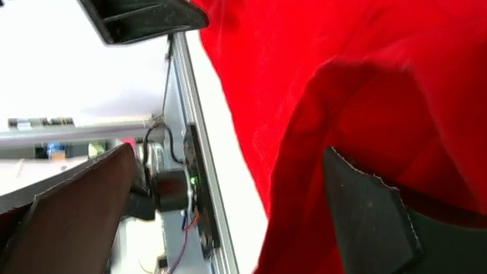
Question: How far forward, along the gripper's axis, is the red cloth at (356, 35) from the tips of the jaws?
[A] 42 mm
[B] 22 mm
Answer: A

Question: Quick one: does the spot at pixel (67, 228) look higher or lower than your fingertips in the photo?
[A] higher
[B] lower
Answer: B

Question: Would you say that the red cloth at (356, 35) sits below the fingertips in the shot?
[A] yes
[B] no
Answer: B

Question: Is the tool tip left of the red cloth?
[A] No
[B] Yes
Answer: B

